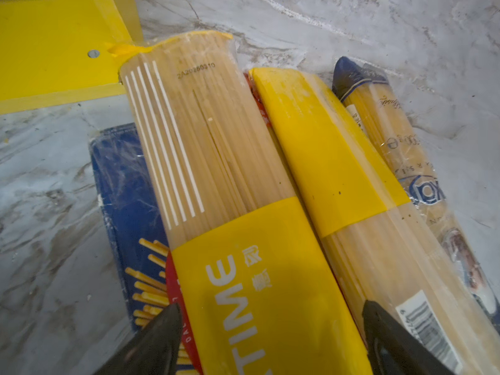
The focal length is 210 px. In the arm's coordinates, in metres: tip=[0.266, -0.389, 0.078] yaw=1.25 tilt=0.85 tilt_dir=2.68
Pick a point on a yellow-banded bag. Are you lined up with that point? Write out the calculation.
Yellow-banded bag: pixel (328, 155)
Spot straight below the gripper: (268, 314)
Error right in the image ≈ 0.046 m
Error up in the image ≈ 0.094 m
Image right, in the arm's axes = (cos(yaw), sin(yaw)) = (cos(1.25), sin(1.25)) = (0.315, 0.949)
Image up, in the arm's axes = (-sin(yaw), cos(yaw)) = (-0.949, 0.315)
Move = error right · image right + error up · image up = 0.046 · (0.315, 0.949) + 0.094 · (-0.949, 0.315) = (-0.075, 0.073) m
Goal = tip + move = (0.266, -0.389) + (-0.075, 0.073) = (0.191, -0.316) m
Length of the move = √((-0.075)² + 0.073²) = 0.105 m
Lined up (within 0.02 m)? 0.105 ≥ 0.02, so no
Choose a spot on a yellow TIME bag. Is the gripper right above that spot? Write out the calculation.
Yellow TIME bag: pixel (238, 181)
Spot straight below the gripper: (268, 314)
Error right in the image ≈ -0.018 m
Error up in the image ≈ 0.067 m
Image right, in the arm's axes = (cos(yaw), sin(yaw)) = (cos(1.25), sin(1.25)) = (0.315, 0.949)
Image up, in the arm's axes = (-sin(yaw), cos(yaw)) = (-0.949, 0.315)
Move = error right · image right + error up · image up = -0.018 · (0.315, 0.949) + 0.067 · (-0.949, 0.315) = (-0.069, 0.004) m
Goal = tip + move = (0.266, -0.389) + (-0.069, 0.004) = (0.197, -0.385) m
Length of the move = √((-0.069)² + 0.004²) = 0.069 m
Lined up (within 0.02 m)? 0.069 ≥ 0.02, so no
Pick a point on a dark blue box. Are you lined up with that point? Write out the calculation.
Dark blue box: pixel (124, 195)
Spot straight below the gripper: (268, 314)
Error right in the image ≈ -0.091 m
Error up in the image ≈ 0.066 m
Image right, in the arm's axes = (cos(yaw), sin(yaw)) = (cos(1.25), sin(1.25)) = (0.315, 0.949)
Image up, in the arm's axes = (-sin(yaw), cos(yaw)) = (-0.949, 0.315)
Move = error right · image right + error up · image up = -0.091 · (0.315, 0.949) + 0.066 · (-0.949, 0.315) = (-0.091, -0.066) m
Goal = tip + move = (0.266, -0.389) + (-0.091, -0.066) = (0.175, -0.455) m
Length of the move = √((-0.091)² + (-0.066)²) = 0.112 m
Lined up (within 0.02 m)? 0.112 ≥ 0.02, so no
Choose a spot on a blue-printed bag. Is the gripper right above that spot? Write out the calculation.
Blue-printed bag: pixel (410, 162)
Spot straight below the gripper: (268, 314)
Error right in the image ≈ 0.119 m
Error up in the image ≈ 0.099 m
Image right, in the arm's axes = (cos(yaw), sin(yaw)) = (cos(1.25), sin(1.25)) = (0.315, 0.949)
Image up, in the arm's axes = (-sin(yaw), cos(yaw)) = (-0.949, 0.315)
Move = error right · image right + error up · image up = 0.119 · (0.315, 0.949) + 0.099 · (-0.949, 0.315) = (-0.056, 0.144) m
Goal = tip + move = (0.266, -0.389) + (-0.056, 0.144) = (0.210, -0.245) m
Length of the move = √((-0.056)² + 0.144²) = 0.155 m
Lined up (within 0.02 m)? 0.155 ≥ 0.02, so no
